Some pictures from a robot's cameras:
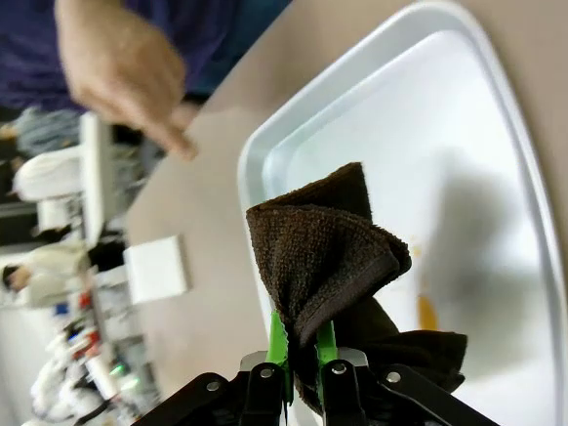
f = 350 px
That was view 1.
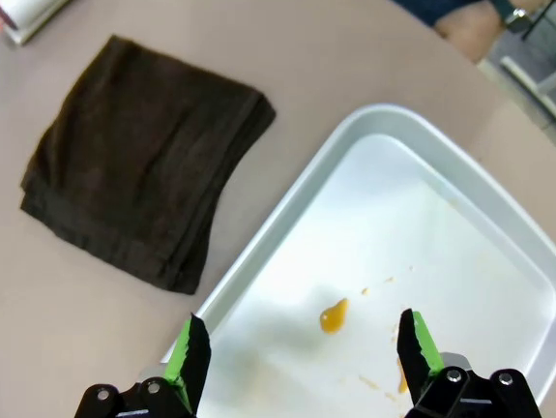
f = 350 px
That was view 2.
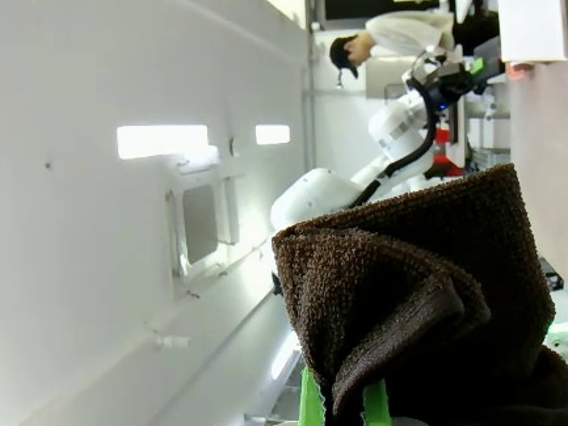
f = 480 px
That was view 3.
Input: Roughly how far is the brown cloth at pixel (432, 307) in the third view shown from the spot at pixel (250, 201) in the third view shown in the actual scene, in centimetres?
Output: 410
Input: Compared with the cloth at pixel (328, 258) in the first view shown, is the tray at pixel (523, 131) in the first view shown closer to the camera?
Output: no
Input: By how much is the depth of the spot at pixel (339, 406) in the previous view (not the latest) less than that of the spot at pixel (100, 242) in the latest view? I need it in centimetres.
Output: 215
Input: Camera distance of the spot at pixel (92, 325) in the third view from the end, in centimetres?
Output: 217
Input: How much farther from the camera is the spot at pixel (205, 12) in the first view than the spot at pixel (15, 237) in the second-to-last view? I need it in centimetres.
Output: 20
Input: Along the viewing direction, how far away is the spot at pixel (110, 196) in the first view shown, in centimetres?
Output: 177
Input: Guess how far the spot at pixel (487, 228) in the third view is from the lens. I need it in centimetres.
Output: 13
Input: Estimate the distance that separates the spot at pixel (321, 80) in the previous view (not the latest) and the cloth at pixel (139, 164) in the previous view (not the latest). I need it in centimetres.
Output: 16
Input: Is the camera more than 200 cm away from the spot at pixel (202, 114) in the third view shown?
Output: yes
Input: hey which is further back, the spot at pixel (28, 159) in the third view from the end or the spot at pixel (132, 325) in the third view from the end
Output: spot at pixel (28, 159) in the third view from the end
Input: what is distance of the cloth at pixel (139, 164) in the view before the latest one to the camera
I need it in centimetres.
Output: 24
